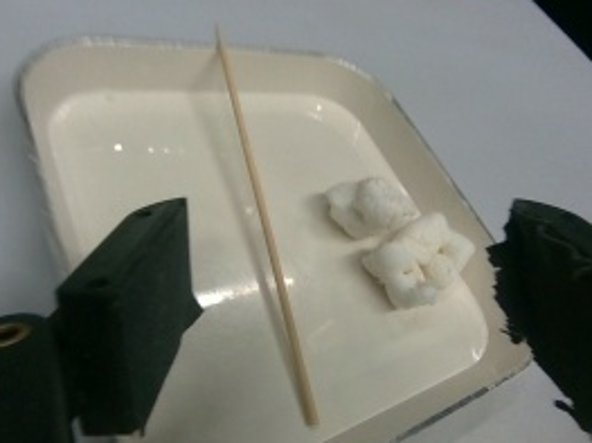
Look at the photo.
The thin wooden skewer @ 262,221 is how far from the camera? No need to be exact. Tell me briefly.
17 centimetres or so.
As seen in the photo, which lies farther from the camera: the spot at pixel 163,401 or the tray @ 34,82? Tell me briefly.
The tray @ 34,82.
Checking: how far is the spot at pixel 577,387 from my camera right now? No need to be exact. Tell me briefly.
Around 8 centimetres.
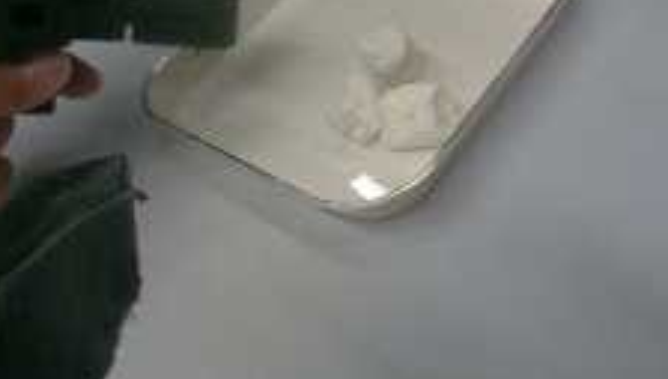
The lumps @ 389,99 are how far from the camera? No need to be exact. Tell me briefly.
24 centimetres or so.
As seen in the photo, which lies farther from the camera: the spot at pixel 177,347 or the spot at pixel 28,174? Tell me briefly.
The spot at pixel 28,174.
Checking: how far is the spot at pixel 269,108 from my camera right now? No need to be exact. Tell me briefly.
Around 28 centimetres.
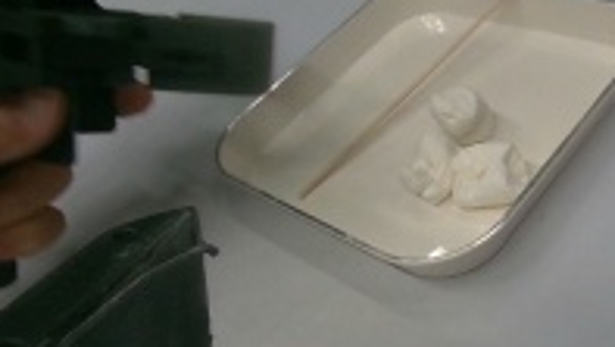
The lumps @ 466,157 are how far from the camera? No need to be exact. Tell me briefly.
25 centimetres or so.
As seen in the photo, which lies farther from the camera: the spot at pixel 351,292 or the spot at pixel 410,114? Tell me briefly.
The spot at pixel 410,114.
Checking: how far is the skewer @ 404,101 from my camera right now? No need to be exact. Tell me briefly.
Around 31 centimetres.
